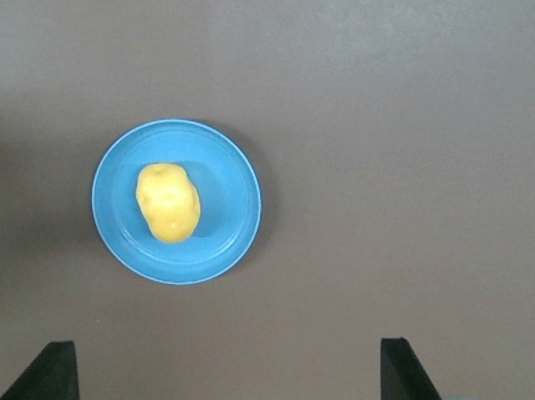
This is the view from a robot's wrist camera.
Of the yellow potato and the blue plate at (216, 166), the more compact one in real life is the yellow potato.
To sit at the horizontal centre of the frame, the yellow potato should move right.
